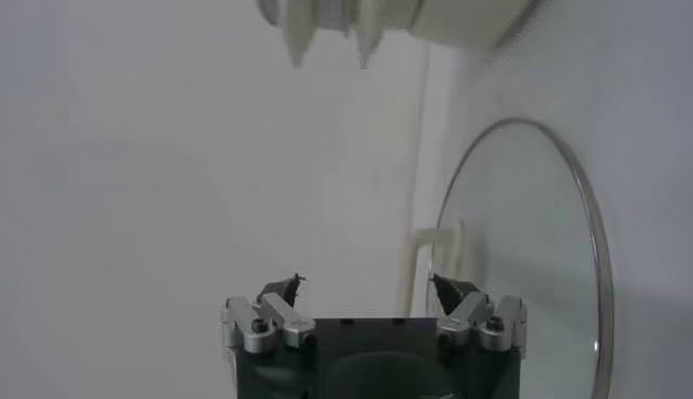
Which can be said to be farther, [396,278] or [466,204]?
[396,278]

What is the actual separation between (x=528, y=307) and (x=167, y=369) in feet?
1.801

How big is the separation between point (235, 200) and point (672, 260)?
555 mm

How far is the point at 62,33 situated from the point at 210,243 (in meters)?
0.421

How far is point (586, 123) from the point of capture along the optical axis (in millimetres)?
203

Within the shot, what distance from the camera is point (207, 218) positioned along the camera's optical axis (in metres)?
0.587

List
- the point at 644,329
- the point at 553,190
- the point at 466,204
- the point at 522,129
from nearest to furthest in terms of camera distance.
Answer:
1. the point at 644,329
2. the point at 553,190
3. the point at 522,129
4. the point at 466,204

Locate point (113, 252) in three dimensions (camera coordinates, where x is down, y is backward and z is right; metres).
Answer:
(0.080, -0.557, -0.371)

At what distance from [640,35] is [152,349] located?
66.7 cm

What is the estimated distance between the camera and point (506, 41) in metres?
0.319

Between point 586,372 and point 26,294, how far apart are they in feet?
2.296

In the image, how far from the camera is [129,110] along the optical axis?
1.915 ft

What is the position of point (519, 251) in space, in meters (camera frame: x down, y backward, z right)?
(0.036, -0.256, 0.124)

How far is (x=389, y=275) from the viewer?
61.1 cm

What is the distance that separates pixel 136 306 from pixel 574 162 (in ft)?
2.001

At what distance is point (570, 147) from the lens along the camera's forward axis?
0.701ft

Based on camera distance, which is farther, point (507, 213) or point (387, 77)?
point (387, 77)

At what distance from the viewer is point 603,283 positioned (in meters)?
0.175

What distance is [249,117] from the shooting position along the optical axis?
2.008 ft

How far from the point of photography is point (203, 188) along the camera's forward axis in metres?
0.590

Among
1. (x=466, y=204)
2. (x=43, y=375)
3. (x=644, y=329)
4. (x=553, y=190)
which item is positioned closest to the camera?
(x=644, y=329)

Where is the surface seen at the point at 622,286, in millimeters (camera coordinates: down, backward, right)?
(40, -164, 127)

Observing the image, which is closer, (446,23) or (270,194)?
(446,23)
